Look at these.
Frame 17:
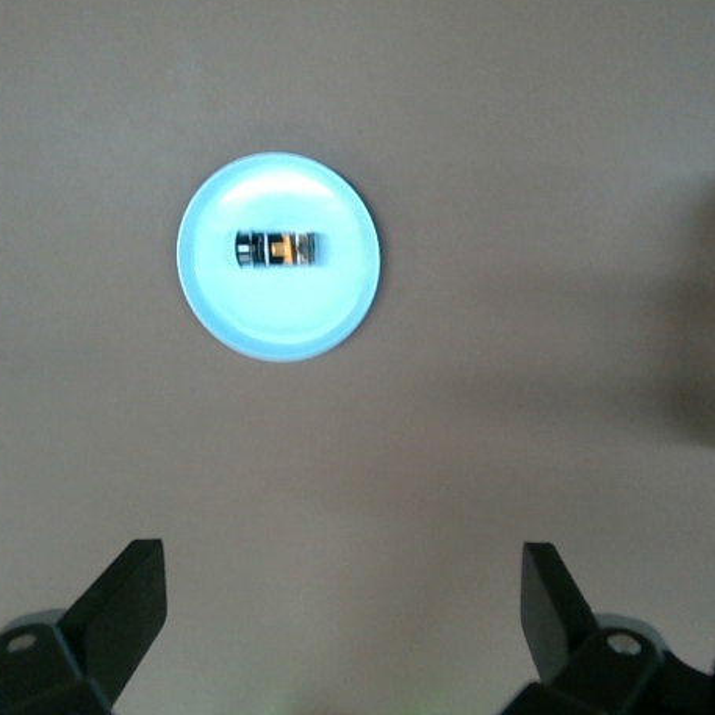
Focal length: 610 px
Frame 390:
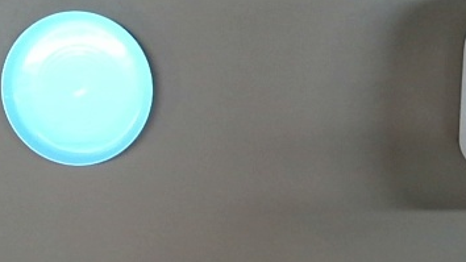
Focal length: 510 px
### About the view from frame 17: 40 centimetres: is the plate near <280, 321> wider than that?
No.

